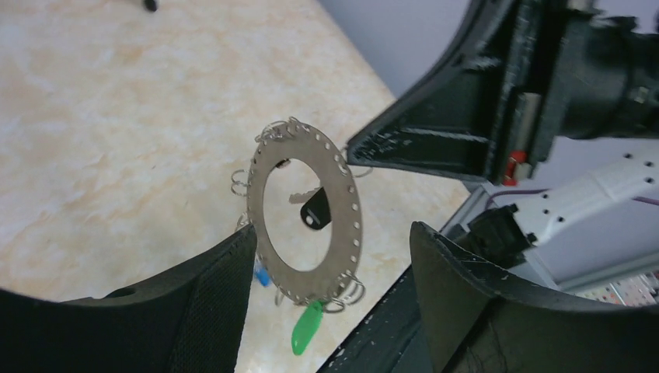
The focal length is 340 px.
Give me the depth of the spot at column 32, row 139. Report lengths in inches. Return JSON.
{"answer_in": 12}

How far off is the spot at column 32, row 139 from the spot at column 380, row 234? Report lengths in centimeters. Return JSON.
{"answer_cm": 43}

